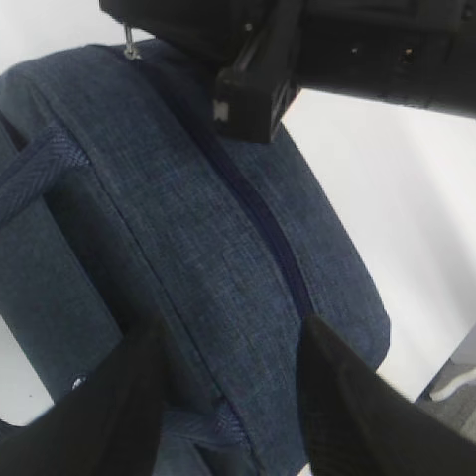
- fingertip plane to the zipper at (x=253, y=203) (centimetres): 9
